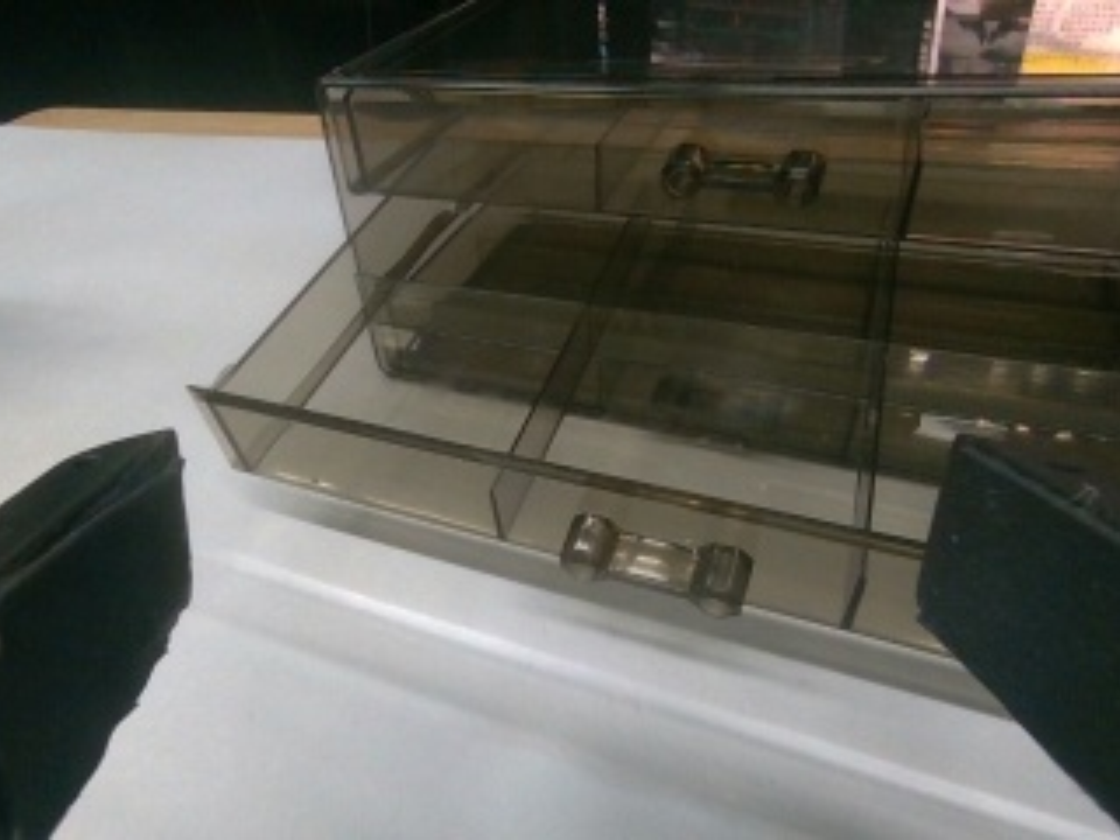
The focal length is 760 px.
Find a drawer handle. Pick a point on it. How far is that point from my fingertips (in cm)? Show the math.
Where the fingertips would meet: pixel (534, 463), depth: about 11.2 cm
Drawer handle: pixel (701, 572), depth: about 14.0 cm
Forward = object depth - fingertip depth = 14.0 - 11.2 = 2.8 cm
Right of the fingertips: about 3.3 cm
Down from the fingertips: about 2.2 cm
Straight-line distance = sqrt(forward^2 + right^2 + down^2) = sqrt(2.8^2 + 3.3^2 + 2.2^2) = 4.9 cm
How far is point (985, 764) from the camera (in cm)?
15.3
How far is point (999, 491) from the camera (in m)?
0.076
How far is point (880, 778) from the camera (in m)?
0.153
